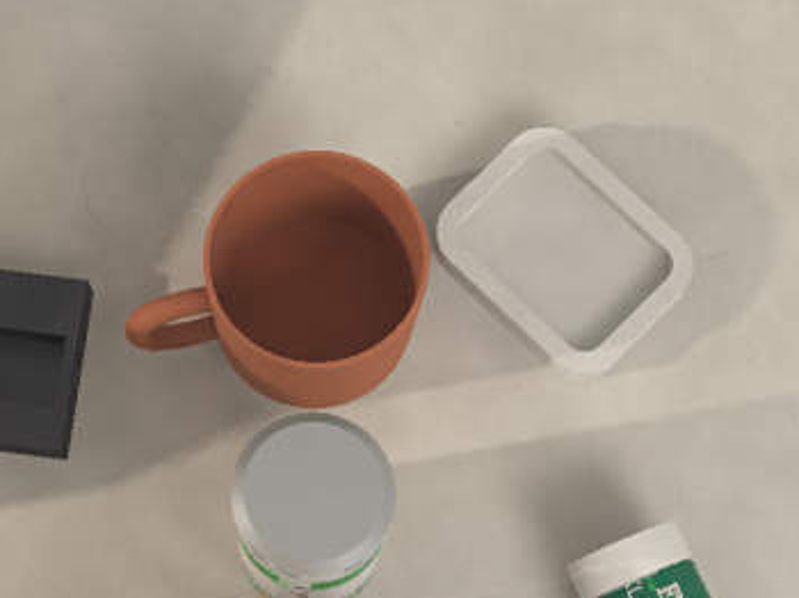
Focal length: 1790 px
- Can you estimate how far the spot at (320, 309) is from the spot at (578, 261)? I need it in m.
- 0.104 metres
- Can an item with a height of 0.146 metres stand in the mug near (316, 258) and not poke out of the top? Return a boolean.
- false
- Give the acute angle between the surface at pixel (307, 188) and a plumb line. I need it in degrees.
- 1 degree
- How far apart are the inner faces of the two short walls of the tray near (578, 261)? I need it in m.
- 0.074 metres
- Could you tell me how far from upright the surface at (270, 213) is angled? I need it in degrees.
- 2 degrees
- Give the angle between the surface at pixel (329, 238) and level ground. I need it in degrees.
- 0 degrees
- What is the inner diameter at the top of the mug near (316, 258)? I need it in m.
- 0.078 metres
